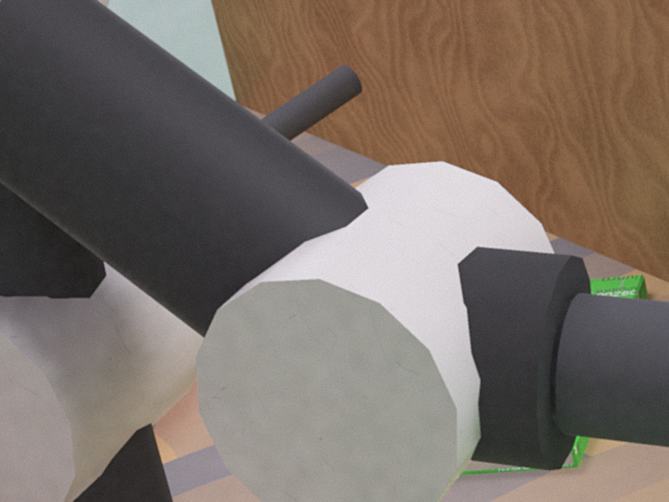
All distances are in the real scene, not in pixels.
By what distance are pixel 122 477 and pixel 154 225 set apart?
0.495ft

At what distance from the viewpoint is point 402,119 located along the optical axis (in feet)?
5.016

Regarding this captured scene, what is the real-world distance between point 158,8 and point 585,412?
2688mm

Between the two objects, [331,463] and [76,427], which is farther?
[76,427]

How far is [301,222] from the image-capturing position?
31.23 inches

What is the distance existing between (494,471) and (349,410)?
321 mm

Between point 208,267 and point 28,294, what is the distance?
0.109m

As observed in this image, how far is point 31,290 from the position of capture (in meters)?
0.872

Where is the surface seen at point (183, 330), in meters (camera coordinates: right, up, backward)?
(-0.065, -0.034, -0.928)

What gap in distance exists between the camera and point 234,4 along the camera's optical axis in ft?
5.788

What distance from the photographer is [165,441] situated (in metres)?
1.202

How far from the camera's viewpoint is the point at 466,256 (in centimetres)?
79.0

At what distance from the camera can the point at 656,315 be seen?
76.7 centimetres

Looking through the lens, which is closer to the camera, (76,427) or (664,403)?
(664,403)

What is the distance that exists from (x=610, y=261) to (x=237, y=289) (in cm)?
55.2

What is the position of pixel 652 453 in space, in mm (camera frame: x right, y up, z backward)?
(156, -99, -1055)

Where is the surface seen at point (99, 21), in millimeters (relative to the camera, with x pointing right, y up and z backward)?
(-91, 89, -833)

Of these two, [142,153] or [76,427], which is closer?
[142,153]

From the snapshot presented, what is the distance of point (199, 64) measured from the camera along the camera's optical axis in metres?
3.445

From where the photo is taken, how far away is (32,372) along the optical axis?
84.9 centimetres

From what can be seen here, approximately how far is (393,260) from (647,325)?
93 mm
